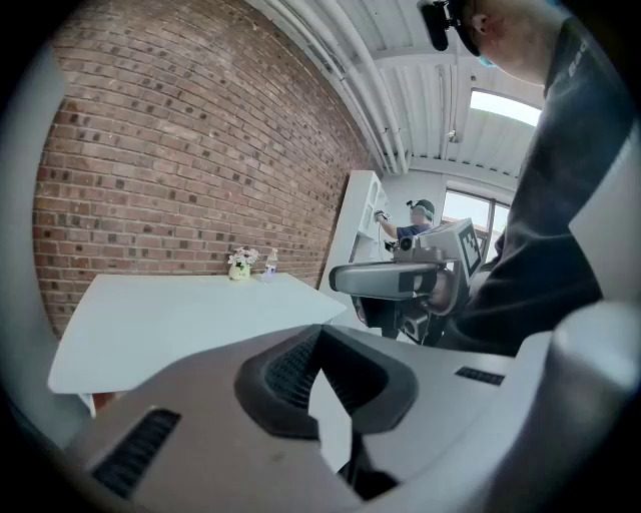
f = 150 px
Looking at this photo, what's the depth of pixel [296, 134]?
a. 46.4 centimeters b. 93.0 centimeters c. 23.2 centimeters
b
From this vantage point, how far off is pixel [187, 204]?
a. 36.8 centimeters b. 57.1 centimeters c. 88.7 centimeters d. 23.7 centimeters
b
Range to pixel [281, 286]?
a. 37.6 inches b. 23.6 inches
a
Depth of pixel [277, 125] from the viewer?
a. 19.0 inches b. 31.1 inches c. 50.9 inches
b
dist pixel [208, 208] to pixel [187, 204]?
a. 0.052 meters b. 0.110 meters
b
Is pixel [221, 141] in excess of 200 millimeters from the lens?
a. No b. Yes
b
